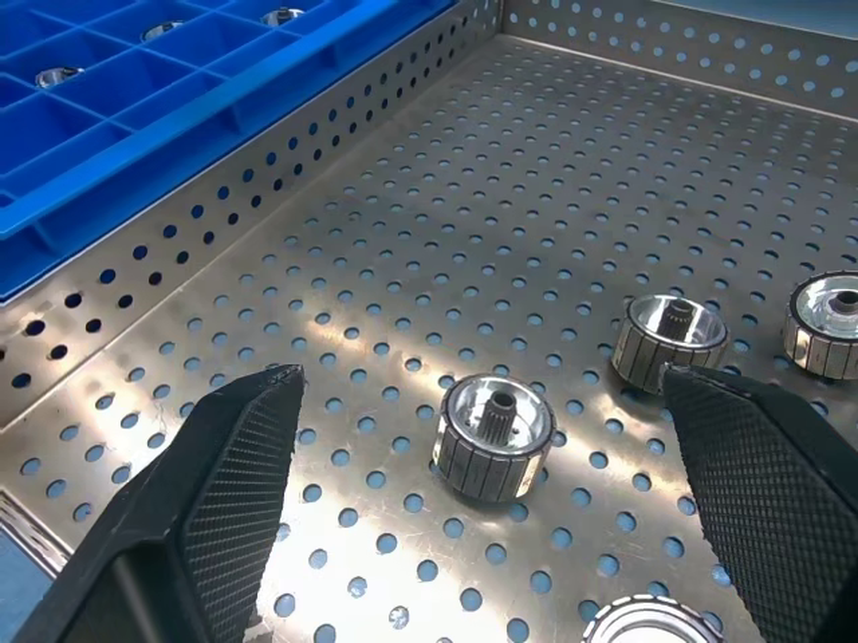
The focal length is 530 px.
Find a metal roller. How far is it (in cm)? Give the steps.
Location: (496, 425)
Endpoints: (482, 498), (504, 378)
Apparent span = sqrt((504 - 482)**2 + (498 - 378)**2) = 122 px
True span ~ 4.1 cm
Distance = focal length * true span / apparent span = 530 * 4.1 / 122 = 17.8 cm
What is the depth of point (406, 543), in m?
0.180
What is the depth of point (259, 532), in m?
0.078
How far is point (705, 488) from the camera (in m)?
0.088
